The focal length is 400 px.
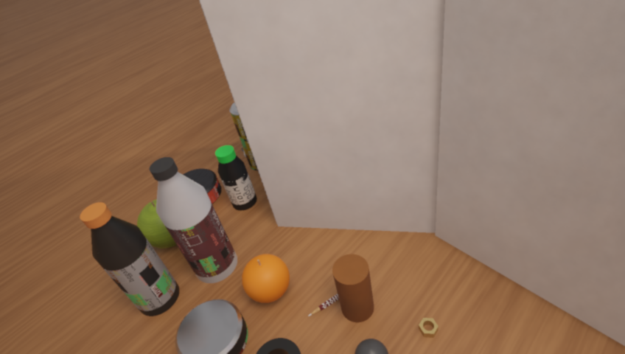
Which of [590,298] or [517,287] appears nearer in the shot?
[590,298]

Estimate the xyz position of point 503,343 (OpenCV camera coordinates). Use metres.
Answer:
(0.216, 0.188, 0.449)

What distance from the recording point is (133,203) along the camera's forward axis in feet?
2.472

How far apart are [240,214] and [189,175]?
0.433 ft

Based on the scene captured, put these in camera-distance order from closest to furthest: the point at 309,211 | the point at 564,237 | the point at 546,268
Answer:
the point at 564,237, the point at 546,268, the point at 309,211

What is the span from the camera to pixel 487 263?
1.704ft

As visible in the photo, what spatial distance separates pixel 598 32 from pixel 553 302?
1.047 ft

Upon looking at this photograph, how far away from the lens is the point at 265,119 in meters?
0.503

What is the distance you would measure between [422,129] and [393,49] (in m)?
0.106

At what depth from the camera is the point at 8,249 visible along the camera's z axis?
717 mm

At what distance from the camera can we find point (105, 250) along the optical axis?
47.1 cm

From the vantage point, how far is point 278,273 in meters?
0.514

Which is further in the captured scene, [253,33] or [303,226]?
[303,226]

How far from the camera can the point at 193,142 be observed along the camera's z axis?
34.54 inches

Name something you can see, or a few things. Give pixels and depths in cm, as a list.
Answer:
- cylinder (354, 287): 44.7 cm
- nut (430, 323): 47.5 cm
- bottle (235, 178): 64.1 cm

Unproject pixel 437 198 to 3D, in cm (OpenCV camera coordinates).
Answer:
(16.4, 2.8, 52.3)

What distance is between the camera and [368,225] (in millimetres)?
598

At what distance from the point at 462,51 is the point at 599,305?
30.3 cm
